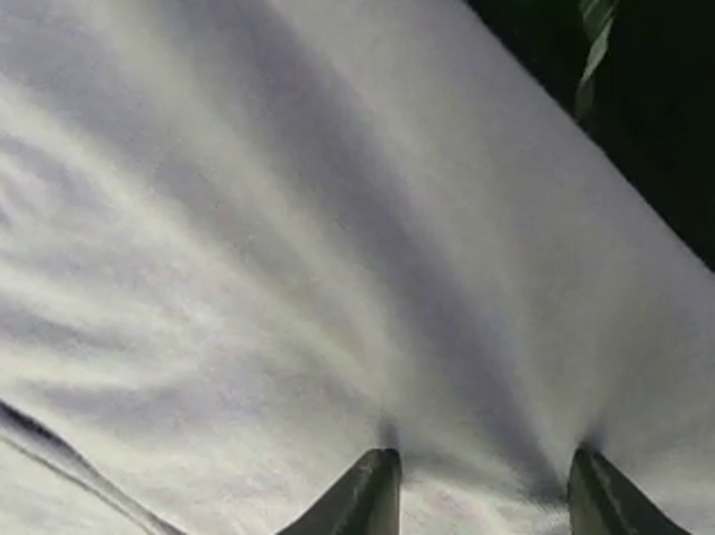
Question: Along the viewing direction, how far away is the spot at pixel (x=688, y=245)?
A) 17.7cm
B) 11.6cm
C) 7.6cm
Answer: B

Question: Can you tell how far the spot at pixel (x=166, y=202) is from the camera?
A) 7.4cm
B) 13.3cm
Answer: B

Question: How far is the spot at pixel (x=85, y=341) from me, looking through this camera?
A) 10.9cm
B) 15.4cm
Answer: B

